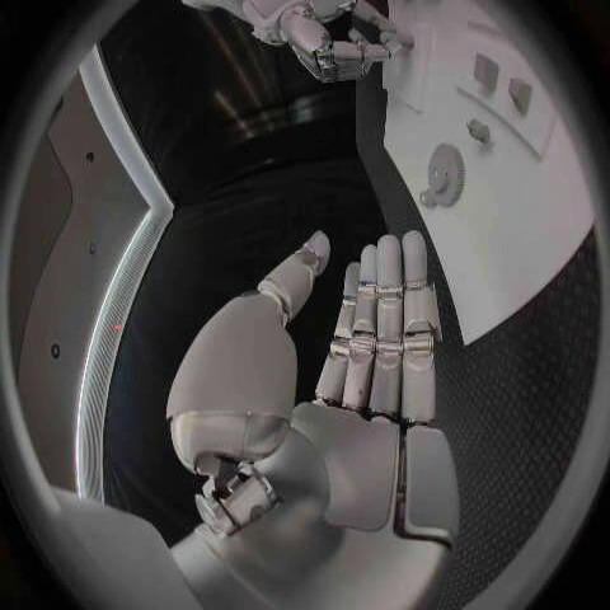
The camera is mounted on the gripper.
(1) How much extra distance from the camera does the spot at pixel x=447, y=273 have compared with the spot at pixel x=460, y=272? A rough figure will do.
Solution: 26mm
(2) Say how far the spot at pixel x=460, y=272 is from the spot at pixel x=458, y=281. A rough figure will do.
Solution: 10mm
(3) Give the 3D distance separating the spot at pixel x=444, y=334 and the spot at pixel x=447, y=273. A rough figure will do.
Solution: 72mm
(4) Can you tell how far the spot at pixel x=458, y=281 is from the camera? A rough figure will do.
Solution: 157mm
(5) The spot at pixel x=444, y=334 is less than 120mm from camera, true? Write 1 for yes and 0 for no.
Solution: 0
